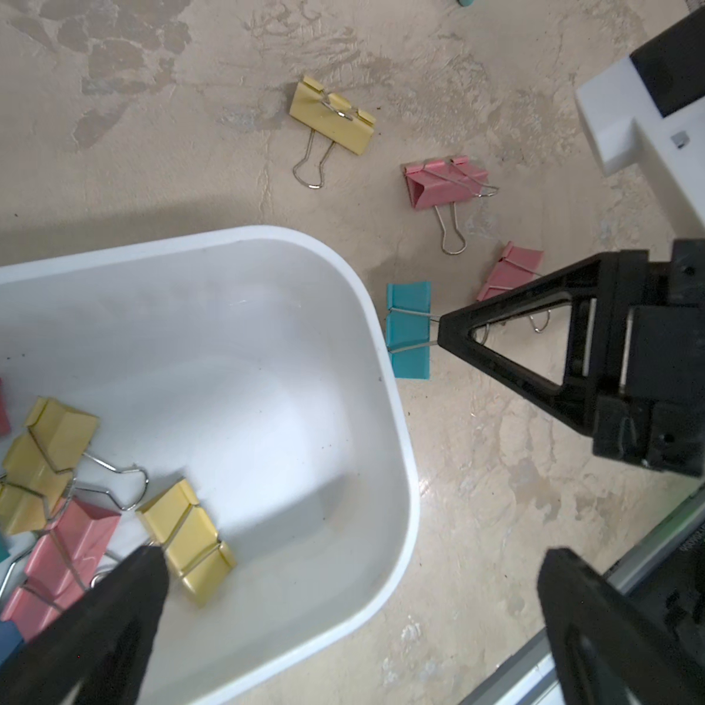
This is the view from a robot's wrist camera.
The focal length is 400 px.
1. Figure out the distance from the fingertips to the storage box at (x=276, y=341). A rough figure will do.
143 millimetres
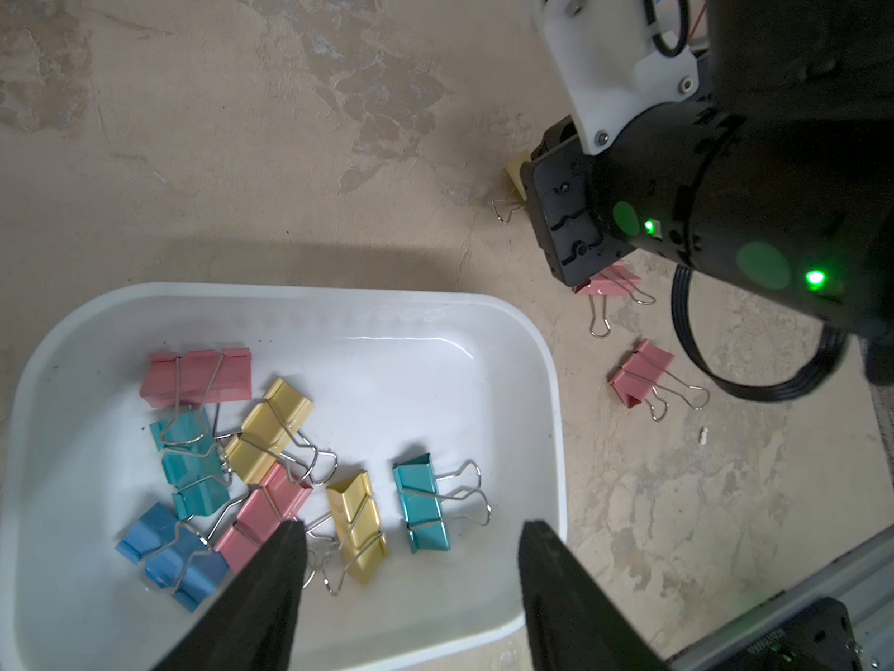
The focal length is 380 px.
2. Figure out the distance from the fingertips to the shallow white plastic storage box at (x=550, y=409). A rough figure will do.
137 millimetres
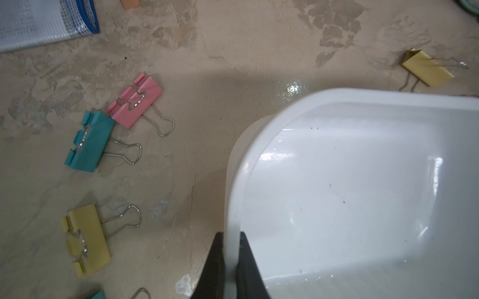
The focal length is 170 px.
3. Figure out the distance from the fingertips to the storage box at (x=362, y=193). A rough figure will do.
137 millimetres
